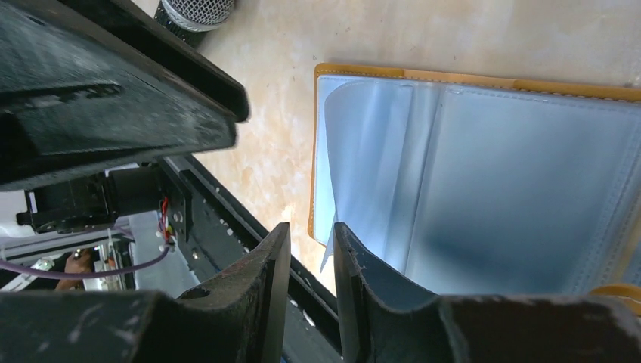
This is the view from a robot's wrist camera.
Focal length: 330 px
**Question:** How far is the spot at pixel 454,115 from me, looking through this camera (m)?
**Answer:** 0.119

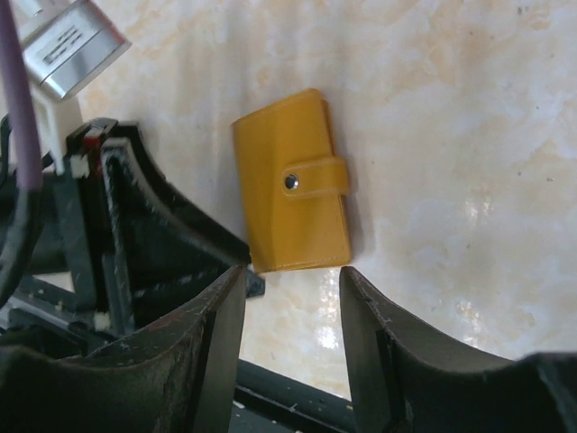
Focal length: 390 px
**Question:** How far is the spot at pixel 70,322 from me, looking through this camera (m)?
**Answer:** 0.460

